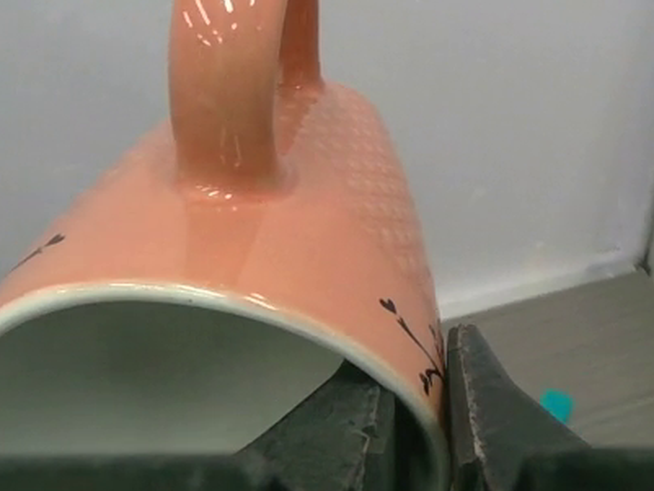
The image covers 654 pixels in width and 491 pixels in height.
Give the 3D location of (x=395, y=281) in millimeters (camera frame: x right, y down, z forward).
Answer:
(12, 6, 116)

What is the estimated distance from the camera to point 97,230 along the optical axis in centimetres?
10.9

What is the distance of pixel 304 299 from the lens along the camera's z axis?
10.0 centimetres

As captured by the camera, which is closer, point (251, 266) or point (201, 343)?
point (251, 266)

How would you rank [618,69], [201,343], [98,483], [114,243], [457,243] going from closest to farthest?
[98,483]
[114,243]
[201,343]
[618,69]
[457,243]

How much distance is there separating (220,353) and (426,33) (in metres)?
0.415

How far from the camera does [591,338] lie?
63.0 cm

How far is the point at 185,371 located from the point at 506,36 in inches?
17.88

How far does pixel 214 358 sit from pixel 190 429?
0.016 meters

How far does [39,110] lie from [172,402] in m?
0.403

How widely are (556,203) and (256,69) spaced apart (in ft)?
1.968

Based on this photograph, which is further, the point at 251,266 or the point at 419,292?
the point at 419,292

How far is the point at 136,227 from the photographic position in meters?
0.107

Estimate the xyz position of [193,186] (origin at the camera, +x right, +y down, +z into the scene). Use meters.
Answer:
(-0.020, -0.009, 0.111)

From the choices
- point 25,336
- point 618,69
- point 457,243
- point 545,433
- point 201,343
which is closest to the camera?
point 545,433

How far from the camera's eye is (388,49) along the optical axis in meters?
0.527

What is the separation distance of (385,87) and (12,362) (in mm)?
454

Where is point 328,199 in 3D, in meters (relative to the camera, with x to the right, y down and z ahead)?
(0.001, -0.008, 0.120)

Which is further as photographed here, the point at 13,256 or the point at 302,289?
the point at 13,256

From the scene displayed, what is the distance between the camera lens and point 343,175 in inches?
5.05

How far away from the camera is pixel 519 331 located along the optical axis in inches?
25.39

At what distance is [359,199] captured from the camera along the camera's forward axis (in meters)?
0.126

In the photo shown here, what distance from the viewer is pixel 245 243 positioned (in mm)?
104
